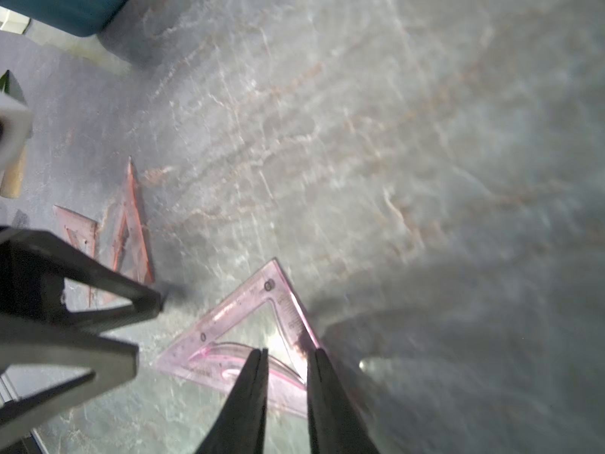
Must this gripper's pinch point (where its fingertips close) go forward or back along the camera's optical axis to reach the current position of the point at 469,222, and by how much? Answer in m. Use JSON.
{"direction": "back", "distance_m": 0.017}

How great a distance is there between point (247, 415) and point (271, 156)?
0.088 meters

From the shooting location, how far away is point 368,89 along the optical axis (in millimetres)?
91

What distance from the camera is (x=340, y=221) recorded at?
0.098 metres

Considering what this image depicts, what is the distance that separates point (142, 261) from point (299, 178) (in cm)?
13.4

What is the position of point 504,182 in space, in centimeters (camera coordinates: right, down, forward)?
(5.5, -1.1, 7.4)

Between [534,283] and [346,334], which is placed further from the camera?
[346,334]

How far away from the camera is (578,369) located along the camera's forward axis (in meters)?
0.069

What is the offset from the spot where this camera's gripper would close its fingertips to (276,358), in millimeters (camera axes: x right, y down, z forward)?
(-5, 6, 17)

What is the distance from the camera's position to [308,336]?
0.106 metres

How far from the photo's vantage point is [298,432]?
4.34 inches

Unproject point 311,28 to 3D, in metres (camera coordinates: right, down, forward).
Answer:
(0.003, -0.074, 0.101)

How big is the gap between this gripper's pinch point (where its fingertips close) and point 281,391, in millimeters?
25

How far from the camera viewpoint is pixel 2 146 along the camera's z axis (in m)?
0.086

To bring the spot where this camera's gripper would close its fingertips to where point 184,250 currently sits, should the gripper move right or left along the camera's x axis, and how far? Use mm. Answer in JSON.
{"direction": "left", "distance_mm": 64}

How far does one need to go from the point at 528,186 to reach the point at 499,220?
1.0 cm

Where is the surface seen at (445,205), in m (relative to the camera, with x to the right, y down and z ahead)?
(0.043, -0.006, 0.081)

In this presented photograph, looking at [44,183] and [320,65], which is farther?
[44,183]

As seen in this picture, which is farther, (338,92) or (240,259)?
(240,259)

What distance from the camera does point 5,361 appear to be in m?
0.087

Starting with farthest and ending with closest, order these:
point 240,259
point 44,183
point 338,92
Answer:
point 44,183, point 240,259, point 338,92

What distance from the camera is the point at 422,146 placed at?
0.084 metres

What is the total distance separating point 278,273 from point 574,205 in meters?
0.093

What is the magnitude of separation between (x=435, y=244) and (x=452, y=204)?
0.012m

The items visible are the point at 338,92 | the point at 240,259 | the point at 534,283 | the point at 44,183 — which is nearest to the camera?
the point at 534,283

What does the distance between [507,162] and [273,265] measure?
8.6 cm

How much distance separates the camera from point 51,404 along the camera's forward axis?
0.317 ft
